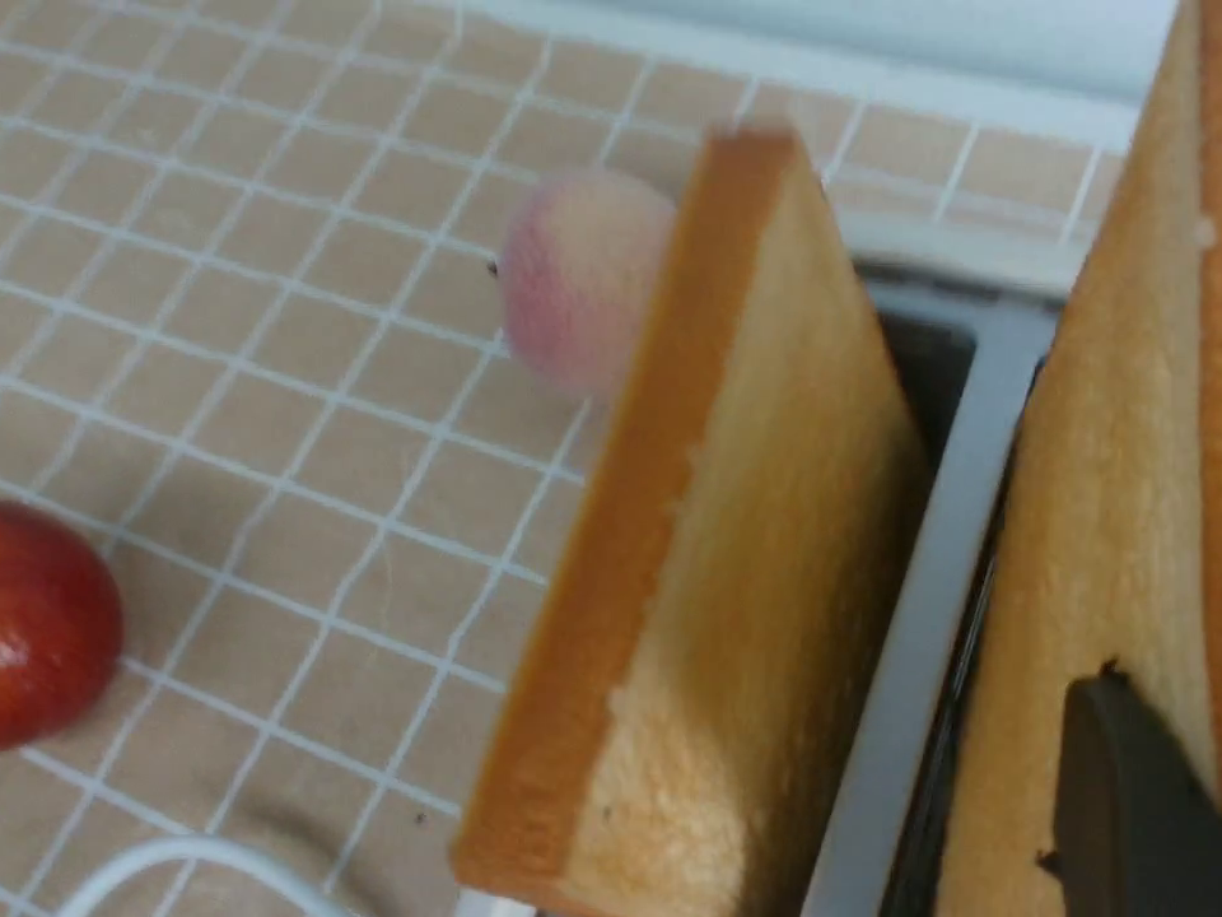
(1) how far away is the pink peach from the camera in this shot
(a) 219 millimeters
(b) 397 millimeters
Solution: b
